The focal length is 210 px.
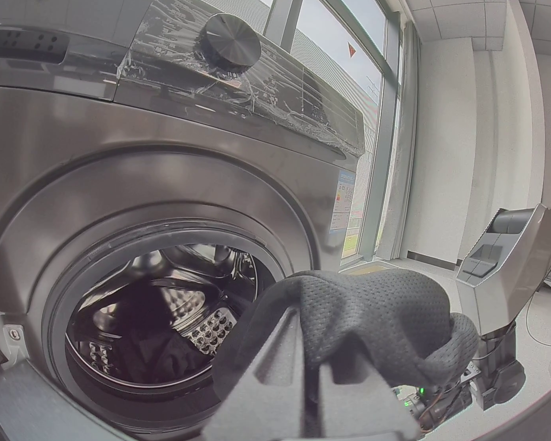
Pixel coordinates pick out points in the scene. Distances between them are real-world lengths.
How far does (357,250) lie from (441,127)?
174.7 cm

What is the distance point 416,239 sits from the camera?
2.108m

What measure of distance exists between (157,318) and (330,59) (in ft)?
5.440

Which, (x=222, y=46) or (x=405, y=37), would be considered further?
(x=405, y=37)

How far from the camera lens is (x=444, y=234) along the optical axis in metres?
1.881

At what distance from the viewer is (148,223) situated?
16.7 centimetres

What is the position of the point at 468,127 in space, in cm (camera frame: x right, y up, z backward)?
(211.2, 99.5, -151.7)

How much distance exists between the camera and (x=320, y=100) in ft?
0.809

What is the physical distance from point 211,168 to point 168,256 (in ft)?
1.127

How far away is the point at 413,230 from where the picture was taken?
211.5cm

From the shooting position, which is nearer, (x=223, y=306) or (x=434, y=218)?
(x=223, y=306)

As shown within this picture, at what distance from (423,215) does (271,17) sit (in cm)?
239.1

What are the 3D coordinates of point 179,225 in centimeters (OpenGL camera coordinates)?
(-8.8, -0.6, -18.5)

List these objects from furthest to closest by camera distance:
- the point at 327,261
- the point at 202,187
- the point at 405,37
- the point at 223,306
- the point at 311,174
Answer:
the point at 405,37, the point at 223,306, the point at 327,261, the point at 311,174, the point at 202,187

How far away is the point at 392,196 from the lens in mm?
1967

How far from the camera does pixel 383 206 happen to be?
200.7 cm

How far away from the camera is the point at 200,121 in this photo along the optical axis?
16.2cm

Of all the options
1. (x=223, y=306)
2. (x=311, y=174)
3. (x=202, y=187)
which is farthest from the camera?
(x=223, y=306)

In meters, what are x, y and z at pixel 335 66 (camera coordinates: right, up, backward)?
(0.397, 1.099, -1.182)

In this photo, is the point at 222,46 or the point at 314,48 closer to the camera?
the point at 222,46

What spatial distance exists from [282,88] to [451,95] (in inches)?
107.87

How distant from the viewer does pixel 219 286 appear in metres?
0.593

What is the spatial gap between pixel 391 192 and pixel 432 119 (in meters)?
1.054
